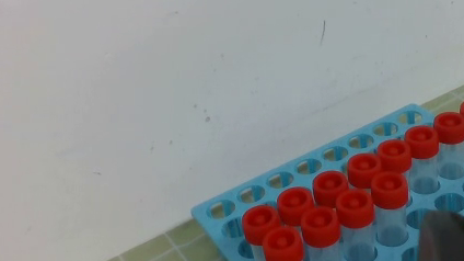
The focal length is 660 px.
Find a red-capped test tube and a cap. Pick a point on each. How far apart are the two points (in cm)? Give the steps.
Red-capped test tube: at (259, 219), depth: about 55.6 cm
Cap: at (329, 183), depth: about 58.1 cm
Difference across the image: about 6.5 cm
Depth difference = 58.1 - 55.6 = 2.5 cm
Distance = sqrt(difference across the image^2 + depth difference^2) = sqrt(6.5^2 + 2.5^2) = 7.0 cm
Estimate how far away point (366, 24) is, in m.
0.711
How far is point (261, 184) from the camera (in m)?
0.679
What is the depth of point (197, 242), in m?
0.717
